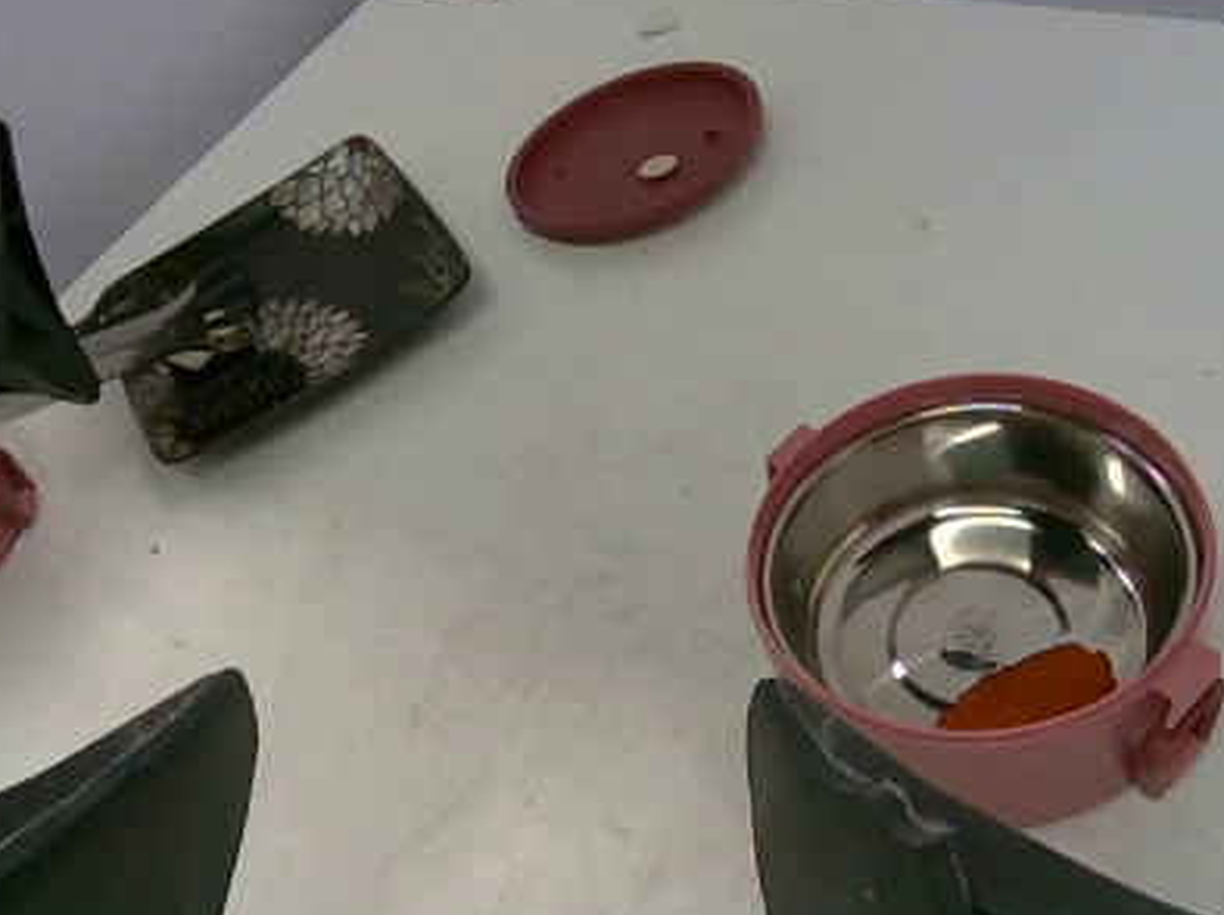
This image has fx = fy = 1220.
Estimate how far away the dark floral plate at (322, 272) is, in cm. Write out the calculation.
Physical span ≈ 19.5 cm
Edges: (127, 394), (427, 209)
Span in the image = √((427 − 127)² + (394 − 209)²) = 352 px
Distance from the camera = focal length × physical span / span in the image = 1220 × 19.5 / 352 = 67.6 cm
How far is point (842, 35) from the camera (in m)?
0.678
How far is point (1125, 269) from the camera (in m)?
0.518
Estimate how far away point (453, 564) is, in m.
0.549
